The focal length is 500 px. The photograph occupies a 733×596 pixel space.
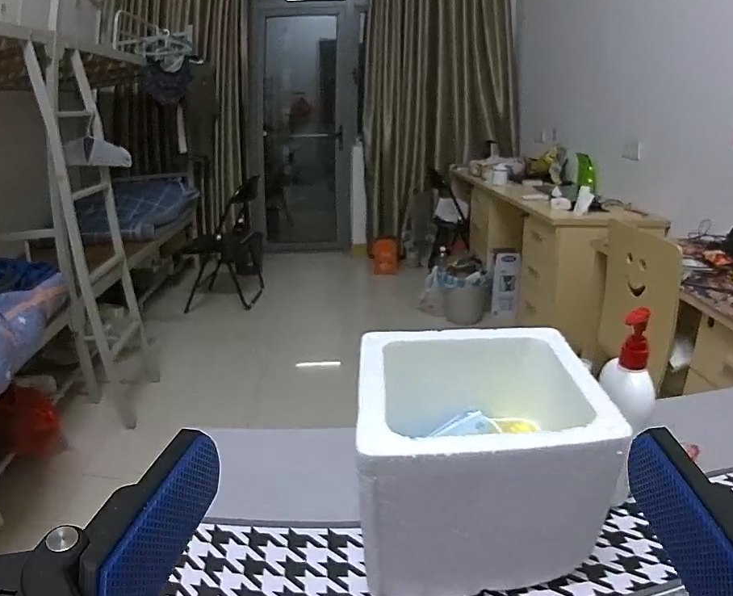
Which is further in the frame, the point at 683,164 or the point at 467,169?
the point at 467,169

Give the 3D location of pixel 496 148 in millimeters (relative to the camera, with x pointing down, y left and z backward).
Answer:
(-1094, -936, -3423)

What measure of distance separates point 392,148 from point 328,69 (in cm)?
83.9

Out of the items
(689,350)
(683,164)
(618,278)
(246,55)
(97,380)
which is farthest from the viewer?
(246,55)

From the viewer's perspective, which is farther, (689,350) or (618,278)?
(618,278)

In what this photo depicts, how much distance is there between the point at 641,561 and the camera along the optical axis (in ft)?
1.128

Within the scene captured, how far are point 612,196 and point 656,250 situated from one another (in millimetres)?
1384

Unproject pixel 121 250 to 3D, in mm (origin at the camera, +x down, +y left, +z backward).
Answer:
(-192, 1044, -1924)

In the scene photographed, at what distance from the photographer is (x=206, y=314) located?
112.31 inches

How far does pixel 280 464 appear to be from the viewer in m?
0.507

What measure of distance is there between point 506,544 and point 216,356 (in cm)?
221.6

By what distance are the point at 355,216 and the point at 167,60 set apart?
1.957 m

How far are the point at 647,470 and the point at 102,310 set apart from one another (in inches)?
98.03

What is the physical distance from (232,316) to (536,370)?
101.38 inches

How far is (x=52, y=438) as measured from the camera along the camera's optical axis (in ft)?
4.817

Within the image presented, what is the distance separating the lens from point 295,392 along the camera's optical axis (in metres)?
2.059

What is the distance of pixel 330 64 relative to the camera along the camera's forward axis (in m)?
3.615

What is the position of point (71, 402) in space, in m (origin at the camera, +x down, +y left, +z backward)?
(0.460, 1.315, -1.890)

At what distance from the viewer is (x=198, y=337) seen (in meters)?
2.553

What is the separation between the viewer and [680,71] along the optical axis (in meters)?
1.611

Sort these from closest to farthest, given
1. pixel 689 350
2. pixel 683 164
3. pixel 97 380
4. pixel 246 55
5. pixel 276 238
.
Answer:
pixel 689 350 < pixel 683 164 < pixel 97 380 < pixel 246 55 < pixel 276 238

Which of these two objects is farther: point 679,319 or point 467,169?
point 467,169

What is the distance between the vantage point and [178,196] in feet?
10.667
